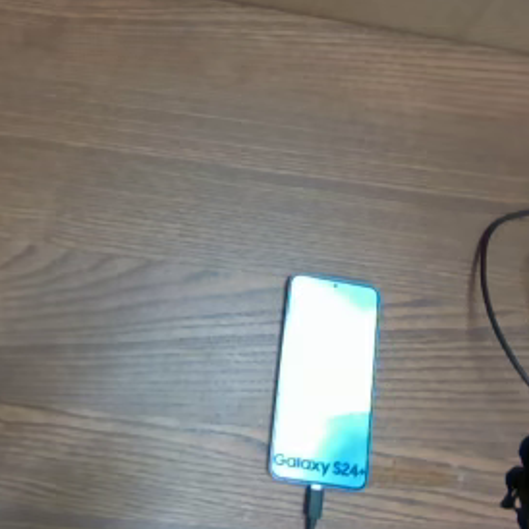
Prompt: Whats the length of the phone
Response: 15.9 cm

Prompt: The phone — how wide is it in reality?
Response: 7.5 cm

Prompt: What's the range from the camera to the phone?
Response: 49.1 cm

